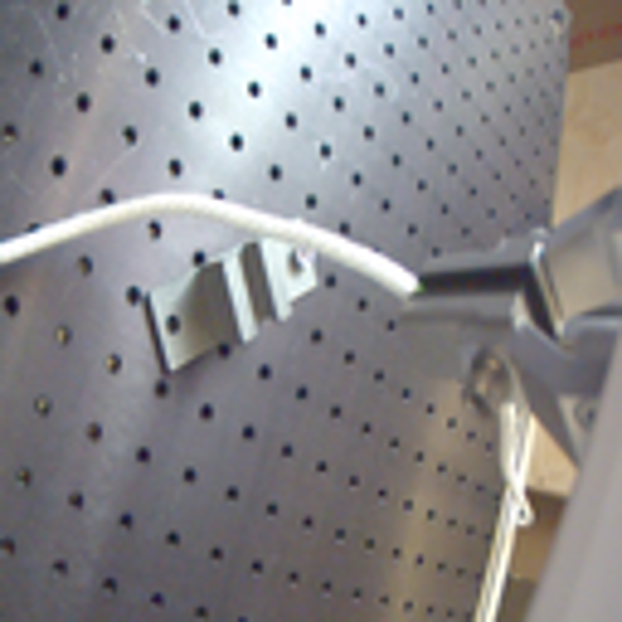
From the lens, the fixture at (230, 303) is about 22.0 cm away.
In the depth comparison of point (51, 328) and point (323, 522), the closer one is point (51, 328).
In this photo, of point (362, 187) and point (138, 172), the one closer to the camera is point (138, 172).
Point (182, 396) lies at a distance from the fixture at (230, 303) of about 4.4 cm.
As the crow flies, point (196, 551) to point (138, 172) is 14.0 cm.
